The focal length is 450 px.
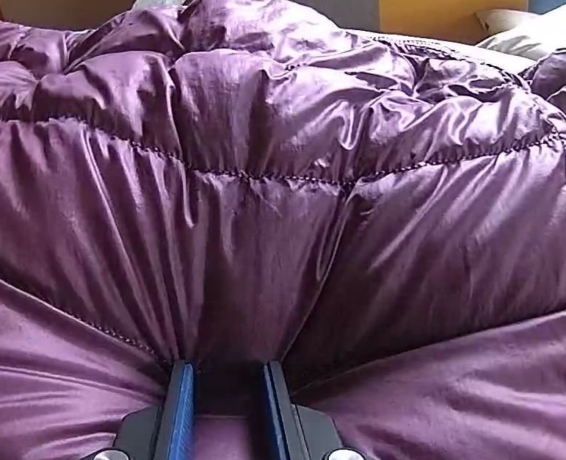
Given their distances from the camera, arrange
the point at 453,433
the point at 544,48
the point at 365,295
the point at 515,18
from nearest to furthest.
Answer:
1. the point at 453,433
2. the point at 365,295
3. the point at 544,48
4. the point at 515,18

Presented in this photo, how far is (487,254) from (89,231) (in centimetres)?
10.2

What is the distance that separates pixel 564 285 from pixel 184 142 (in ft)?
0.373

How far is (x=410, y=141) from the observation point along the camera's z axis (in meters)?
0.126

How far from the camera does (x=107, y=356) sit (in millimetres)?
102

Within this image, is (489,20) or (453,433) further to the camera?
(489,20)

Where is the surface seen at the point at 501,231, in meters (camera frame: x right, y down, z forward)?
(0.058, -0.001, 0.111)

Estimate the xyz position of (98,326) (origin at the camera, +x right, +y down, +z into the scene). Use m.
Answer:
(-0.046, 0.024, 0.104)

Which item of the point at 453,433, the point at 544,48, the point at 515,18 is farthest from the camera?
the point at 515,18

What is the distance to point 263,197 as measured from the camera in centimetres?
11.7

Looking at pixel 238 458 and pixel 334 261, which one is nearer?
pixel 238 458

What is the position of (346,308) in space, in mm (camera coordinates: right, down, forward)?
(16, 19, 112)

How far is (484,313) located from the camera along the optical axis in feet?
0.353

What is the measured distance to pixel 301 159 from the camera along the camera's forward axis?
0.397 feet

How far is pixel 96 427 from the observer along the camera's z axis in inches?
3.39

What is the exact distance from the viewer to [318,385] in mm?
112

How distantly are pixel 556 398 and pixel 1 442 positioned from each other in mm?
131

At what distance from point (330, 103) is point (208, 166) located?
0.042m

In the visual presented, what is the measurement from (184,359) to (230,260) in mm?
28

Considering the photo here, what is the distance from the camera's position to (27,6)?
4.445ft

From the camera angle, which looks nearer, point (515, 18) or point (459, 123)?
point (459, 123)

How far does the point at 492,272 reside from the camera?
108 mm
